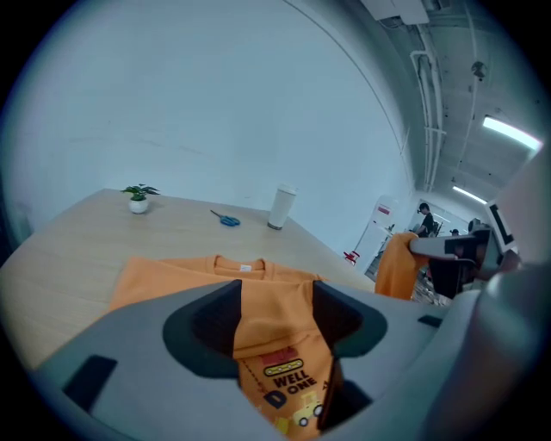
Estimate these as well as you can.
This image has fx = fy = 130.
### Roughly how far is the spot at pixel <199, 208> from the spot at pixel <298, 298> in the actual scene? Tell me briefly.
About 48.8 centimetres.

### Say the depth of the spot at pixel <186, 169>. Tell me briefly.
About 47.7 centimetres from the camera.

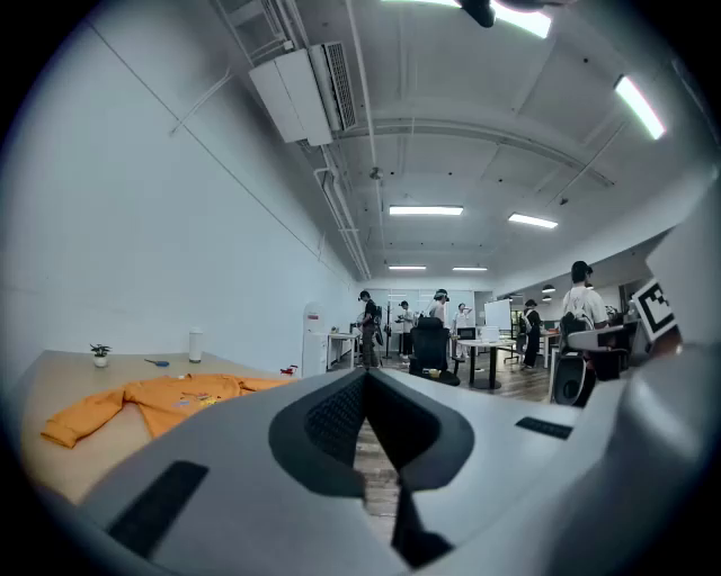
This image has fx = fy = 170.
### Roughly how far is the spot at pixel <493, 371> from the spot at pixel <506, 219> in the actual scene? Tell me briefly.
About 378.6 centimetres.

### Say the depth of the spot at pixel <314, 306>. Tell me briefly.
About 251.0 centimetres from the camera.

